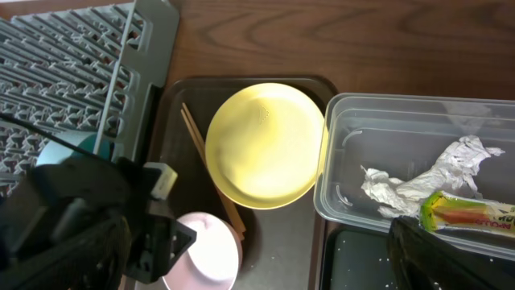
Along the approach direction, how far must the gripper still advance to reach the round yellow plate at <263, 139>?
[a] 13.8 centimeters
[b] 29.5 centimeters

b

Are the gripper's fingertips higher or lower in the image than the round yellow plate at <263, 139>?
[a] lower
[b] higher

a

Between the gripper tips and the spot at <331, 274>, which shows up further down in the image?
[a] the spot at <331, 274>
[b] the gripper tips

a

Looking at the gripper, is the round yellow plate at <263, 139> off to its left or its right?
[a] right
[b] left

a

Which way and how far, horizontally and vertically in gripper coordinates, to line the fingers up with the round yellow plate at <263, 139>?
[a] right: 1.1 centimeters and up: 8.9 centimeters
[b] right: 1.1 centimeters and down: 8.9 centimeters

b

